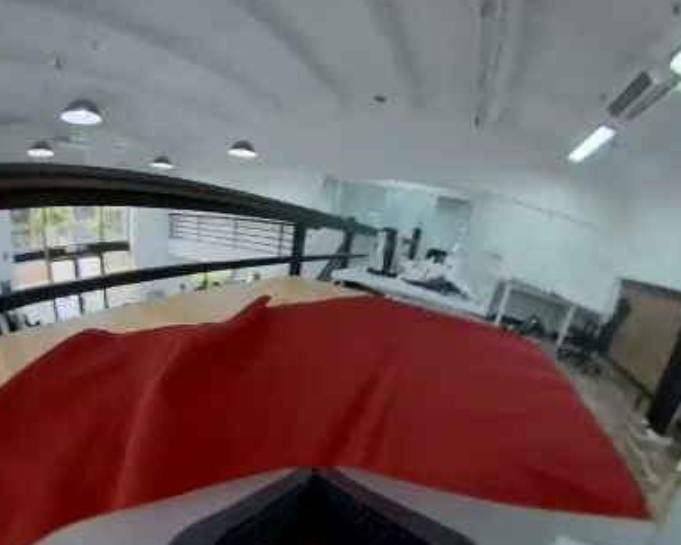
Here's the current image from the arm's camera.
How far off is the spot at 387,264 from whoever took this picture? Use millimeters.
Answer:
1250 mm.
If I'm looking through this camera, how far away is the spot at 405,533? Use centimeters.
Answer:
5.0 cm.
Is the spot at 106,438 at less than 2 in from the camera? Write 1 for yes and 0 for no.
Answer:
0
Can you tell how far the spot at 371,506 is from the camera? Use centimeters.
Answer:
6.2 cm.
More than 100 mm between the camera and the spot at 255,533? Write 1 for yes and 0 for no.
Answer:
0
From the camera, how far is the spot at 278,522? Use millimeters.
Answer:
63 mm.
